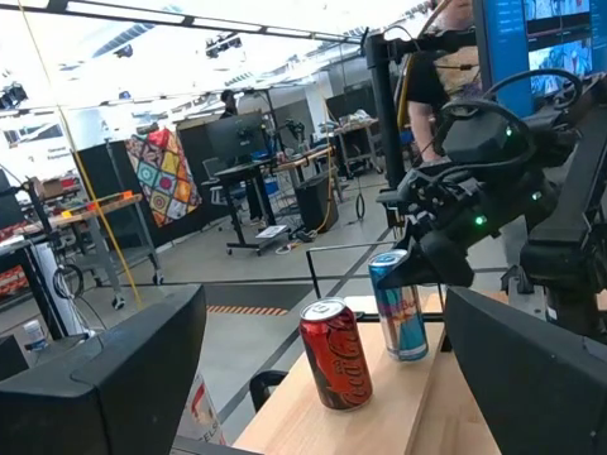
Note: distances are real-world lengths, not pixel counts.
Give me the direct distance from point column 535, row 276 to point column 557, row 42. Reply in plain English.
They're about 69.3 cm apart.
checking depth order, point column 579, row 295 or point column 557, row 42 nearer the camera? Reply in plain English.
point column 579, row 295
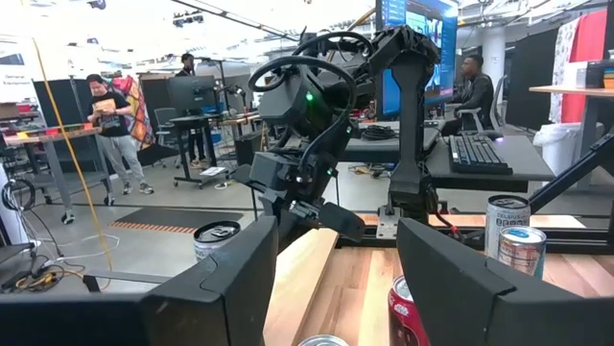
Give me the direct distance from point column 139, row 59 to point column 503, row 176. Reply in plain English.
They're about 576.2 cm apart.
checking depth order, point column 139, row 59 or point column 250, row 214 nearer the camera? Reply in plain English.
point column 250, row 214
